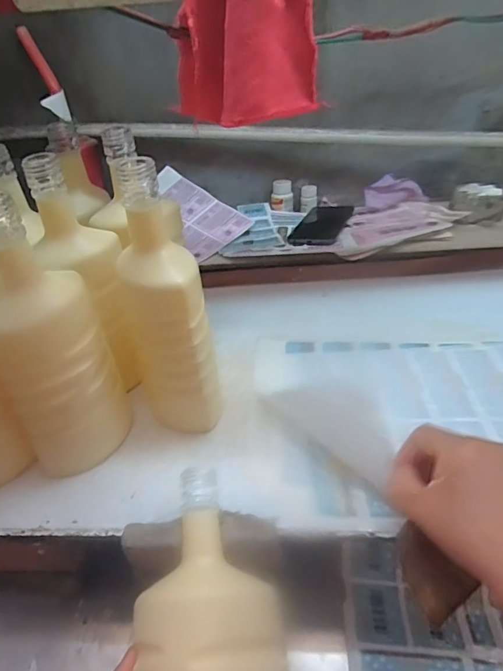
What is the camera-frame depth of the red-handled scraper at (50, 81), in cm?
66.6
